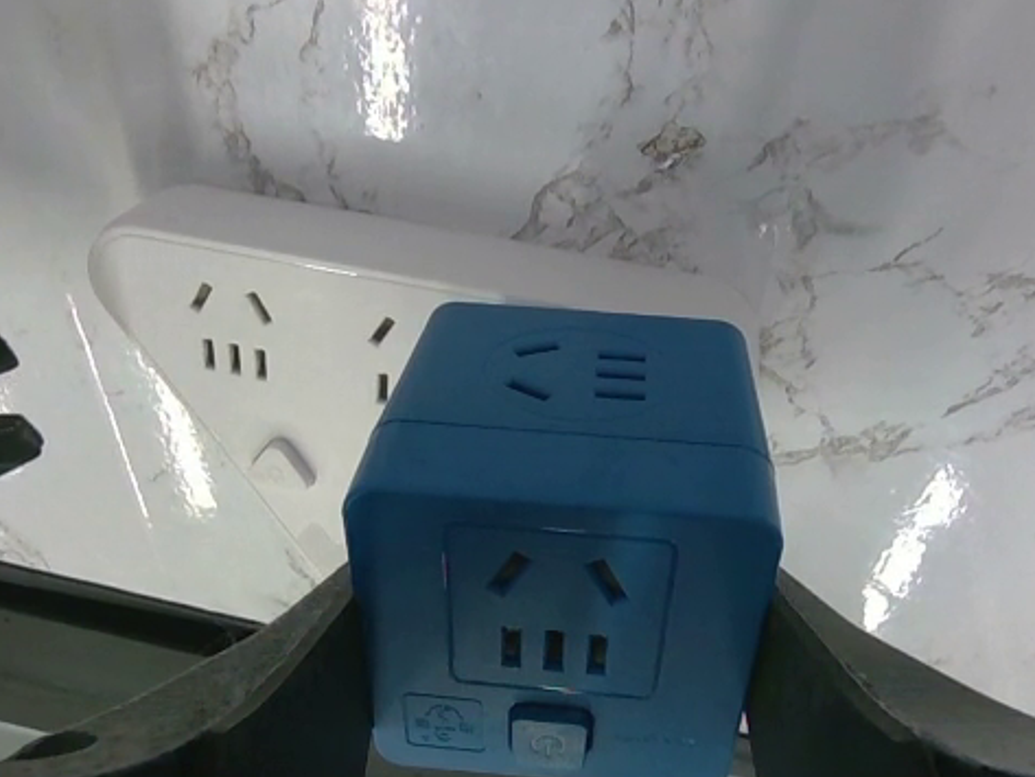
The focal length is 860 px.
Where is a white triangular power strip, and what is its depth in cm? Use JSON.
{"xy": [276, 311], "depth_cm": 18.7}
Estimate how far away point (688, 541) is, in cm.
11.2
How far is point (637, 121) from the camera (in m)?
0.178
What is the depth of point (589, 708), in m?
0.130
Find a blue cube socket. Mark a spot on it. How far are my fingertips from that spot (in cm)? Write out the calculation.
Where the fingertips would meet: pixel (560, 577), depth ≈ 14.9 cm
Blue cube socket: pixel (563, 522), depth ≈ 11.1 cm
Forward = object depth − fingertip depth = 11.1 − 14.9 = -3.8 cm
Right of the fingertips ≈ 0.1 cm
Down from the fingertips ≈ -1.2 cm
Distance = √(forward² + right² + down²) = √((-3.8)² + 0.1² + (-1.2)²) = 4.0 cm
